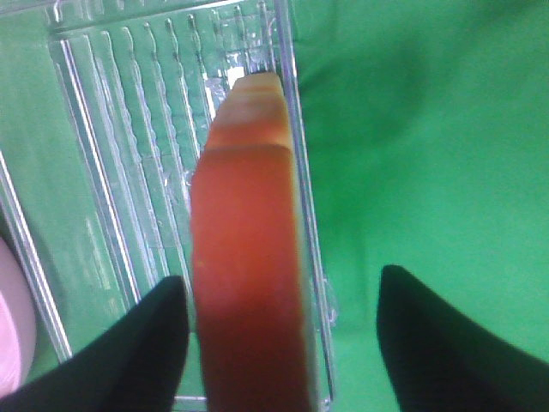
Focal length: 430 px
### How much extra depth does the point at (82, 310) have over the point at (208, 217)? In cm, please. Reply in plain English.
Subtracting the depth of the point at (208, 217) from that of the point at (82, 310) gives 18.9 centimetres.

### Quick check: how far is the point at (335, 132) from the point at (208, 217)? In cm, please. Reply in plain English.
The real-world distance between the point at (335, 132) and the point at (208, 217) is approximately 13.8 centimetres.

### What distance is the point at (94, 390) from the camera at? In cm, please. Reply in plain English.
The camera's distance to the point at (94, 390) comes out to 6.7 centimetres.

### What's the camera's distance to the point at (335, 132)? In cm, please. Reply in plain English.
The camera is separated from the point at (335, 132) by 21.0 centimetres.

